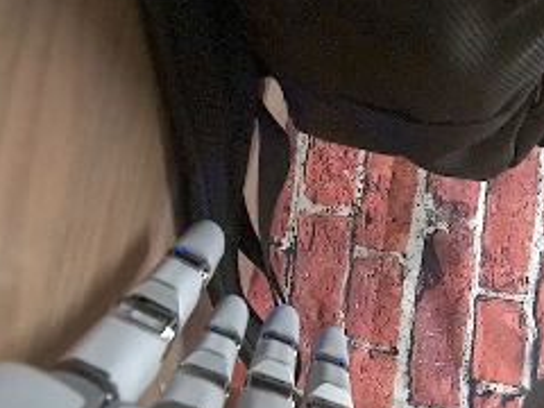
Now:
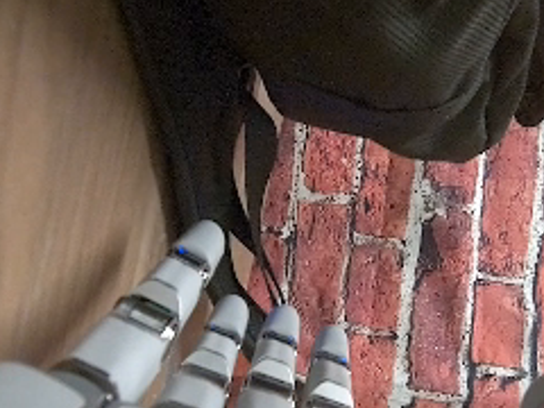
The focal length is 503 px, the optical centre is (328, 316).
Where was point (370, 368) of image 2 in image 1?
[370, 383]
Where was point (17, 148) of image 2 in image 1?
[40, 170]
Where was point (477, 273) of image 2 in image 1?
[478, 288]
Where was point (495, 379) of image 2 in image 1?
[495, 396]
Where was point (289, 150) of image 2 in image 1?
[292, 161]
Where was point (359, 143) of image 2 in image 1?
[361, 156]
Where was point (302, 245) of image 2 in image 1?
[302, 257]
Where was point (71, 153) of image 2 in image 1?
[93, 172]
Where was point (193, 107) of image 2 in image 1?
[214, 123]
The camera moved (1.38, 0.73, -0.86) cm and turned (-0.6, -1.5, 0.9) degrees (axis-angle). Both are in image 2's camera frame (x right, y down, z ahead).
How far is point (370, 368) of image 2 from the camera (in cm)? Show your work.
Same point in image 1: (370, 383)
Lens distortion: small
Corrected for the turn = (370, 383) rotated by (0.6, 1.5, -0.9) degrees = (384, 377)
Parallax in x = 384 - 370 = 14 px
Pixels from centre = 384 - 328 = 56 px
Depth = (focal length * move right - pixels from centre * move ahead) / parallax = (503 * 1.38 - 56 * (-0.86)) / 14 = (694.14 - (-48.16)) / 14 = 742.3 / 14 = 53.0 cm
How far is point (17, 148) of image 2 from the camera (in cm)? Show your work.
Same point in image 1: (40, 170)
Lens distortion: small, but non-square pixels can throw off triangulation
Depth ~ 12.3 cm
